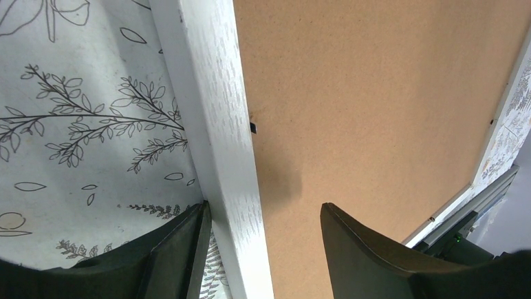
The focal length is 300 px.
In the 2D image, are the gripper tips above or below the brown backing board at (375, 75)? The gripper tips appear below the brown backing board at (375, 75) in the 2D image.
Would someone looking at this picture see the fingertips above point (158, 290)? Yes.
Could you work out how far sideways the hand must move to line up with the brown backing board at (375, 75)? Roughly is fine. Seen from the wrist camera, the brown backing board at (375, 75) is offset from the fingertips by 0.07 m right.
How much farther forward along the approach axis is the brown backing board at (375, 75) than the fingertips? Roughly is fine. The gripper's remaining advance to be level with the brown backing board at (375, 75) is 0.08 m.
